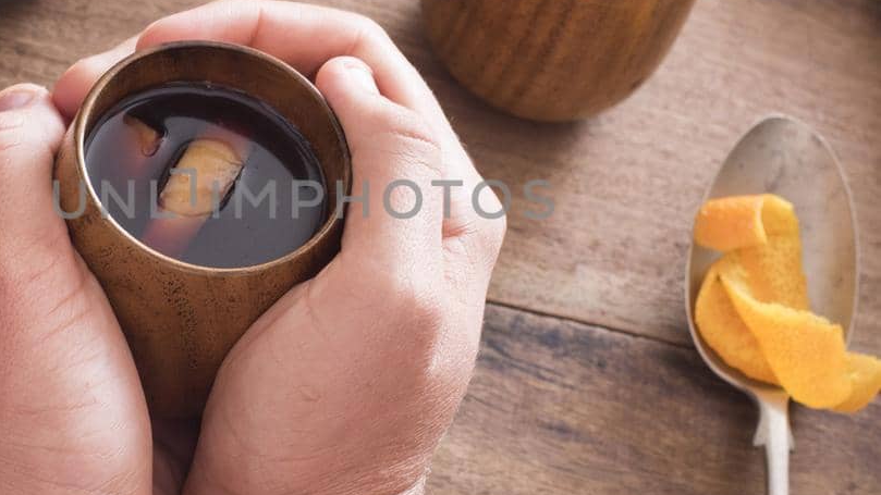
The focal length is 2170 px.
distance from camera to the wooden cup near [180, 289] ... 50 centimetres
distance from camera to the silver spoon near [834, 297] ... 62 centimetres
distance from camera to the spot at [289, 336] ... 51 centimetres
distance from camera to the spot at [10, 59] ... 61 centimetres
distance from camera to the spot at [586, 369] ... 60 centimetres
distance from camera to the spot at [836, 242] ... 62 centimetres
